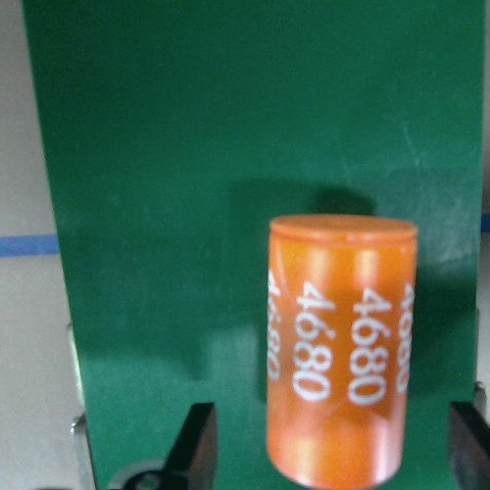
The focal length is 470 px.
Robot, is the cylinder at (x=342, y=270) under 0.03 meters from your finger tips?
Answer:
No
